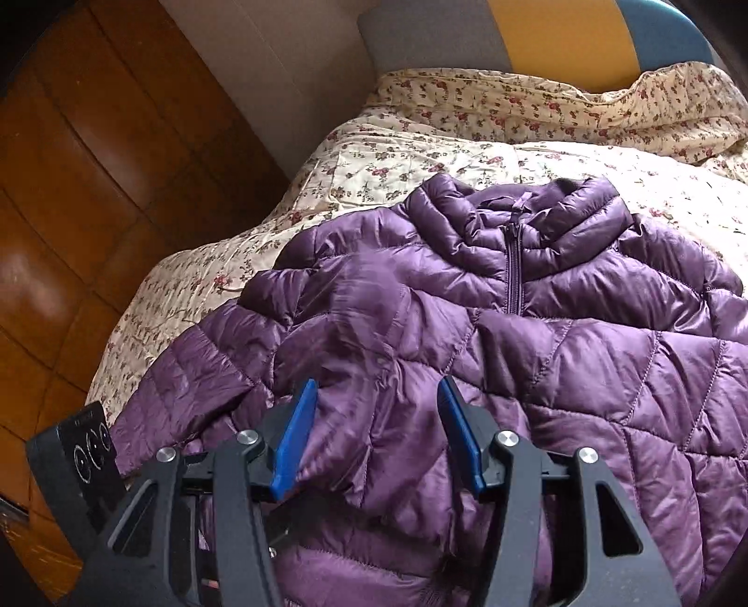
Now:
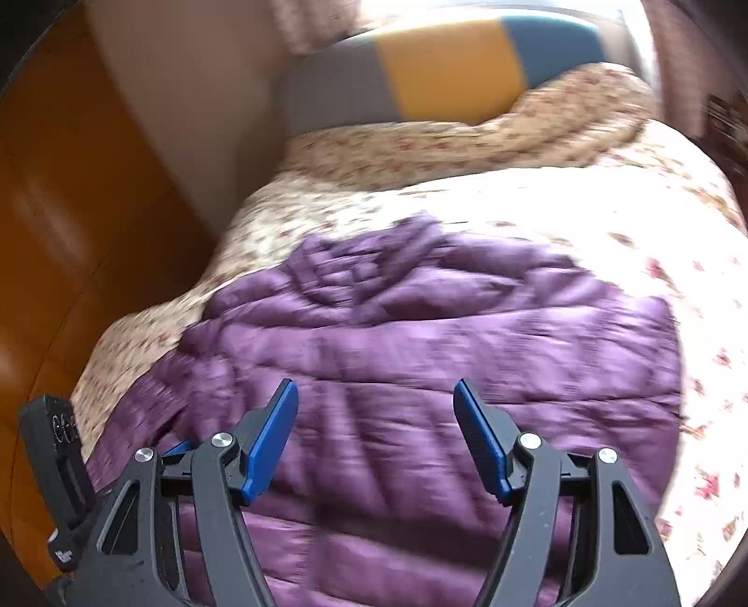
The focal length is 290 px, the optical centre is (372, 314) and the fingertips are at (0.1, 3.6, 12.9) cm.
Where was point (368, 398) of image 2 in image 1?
[556, 431]
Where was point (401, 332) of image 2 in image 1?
[600, 338]
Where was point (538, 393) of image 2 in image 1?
[724, 446]
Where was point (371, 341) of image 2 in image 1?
[559, 344]
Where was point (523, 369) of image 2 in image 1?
[716, 415]
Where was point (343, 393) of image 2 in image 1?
[526, 421]
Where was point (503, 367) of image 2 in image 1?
[701, 408]
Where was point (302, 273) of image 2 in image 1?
[433, 222]
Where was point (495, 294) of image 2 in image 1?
[686, 309]
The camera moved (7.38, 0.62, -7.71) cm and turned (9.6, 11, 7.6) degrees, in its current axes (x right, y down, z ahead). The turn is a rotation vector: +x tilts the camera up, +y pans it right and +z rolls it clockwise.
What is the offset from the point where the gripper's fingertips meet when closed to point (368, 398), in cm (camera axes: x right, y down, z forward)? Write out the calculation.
Same point in image 1: (556, 431)
Lens distortion: too large to triangulate
Depth by eye ≈ 17.9 cm
Right of the camera ≈ -0.3 cm
Down from the camera ≈ 5.4 cm
From the fingertips = (right, down, depth) - fingertips = (-0.3, 5.4, 17.9) - (0.1, 3.6, 12.9) = (-0.4, 1.8, 5.0) cm
Would the fingertips close on that exact spot? no
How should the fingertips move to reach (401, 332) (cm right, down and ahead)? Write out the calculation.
Same point in image 1: (600, 338)
Lens distortion: too large to triangulate
Depth by eye ≈ 20.9 cm
Right of the camera = (x - centre x) * depth / focal length = (401 - 372) * 20.9 / 290 = 2.1 cm
Down from the camera = (y - centre y) * depth / focal length = (332 - 314) * 20.9 / 290 = 1.3 cm
From the fingertips = (right, down, depth) - fingertips = (2.1, 1.3, 20.9) - (0.1, 3.6, 12.9) = (2.0, -2.3, 8.0) cm
Would the fingertips close on that exact spot? no
